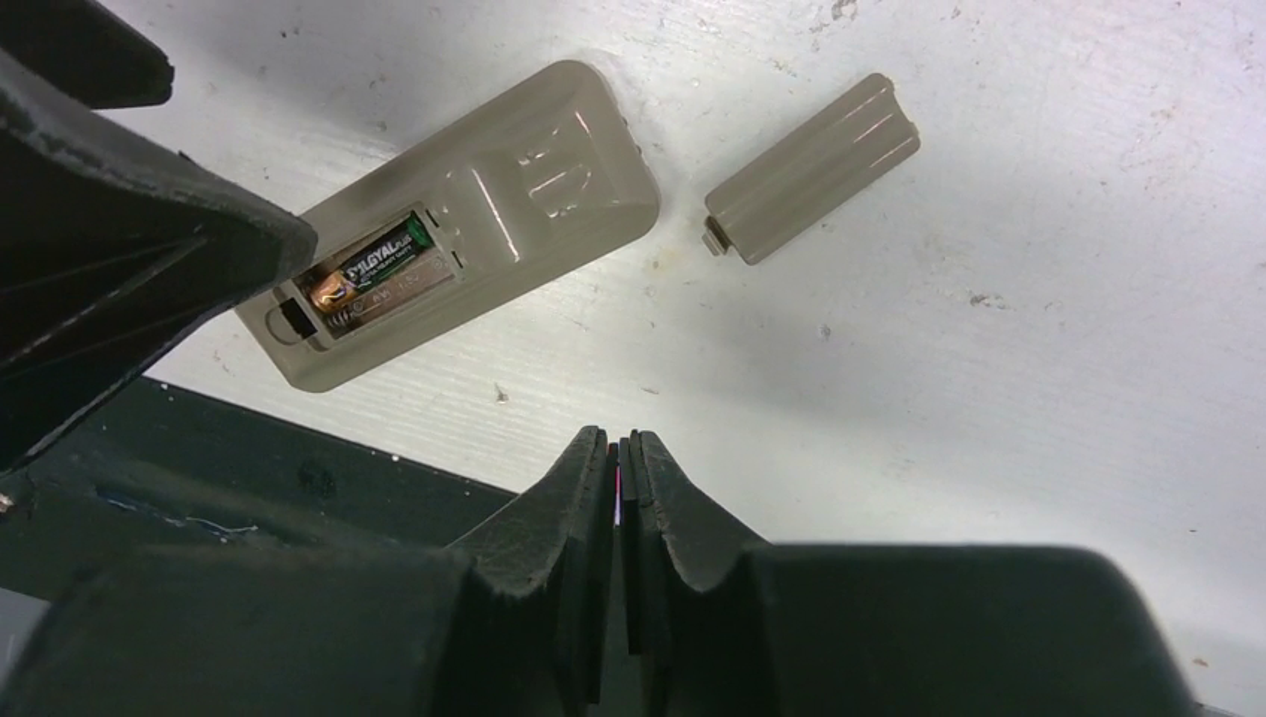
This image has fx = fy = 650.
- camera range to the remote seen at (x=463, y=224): 6.8 inches
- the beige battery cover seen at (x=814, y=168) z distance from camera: 6.8 inches
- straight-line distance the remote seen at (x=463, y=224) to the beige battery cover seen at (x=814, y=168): 3.7 inches
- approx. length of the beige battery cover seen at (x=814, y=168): 2.4 inches
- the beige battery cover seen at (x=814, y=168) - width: 0.9 inches
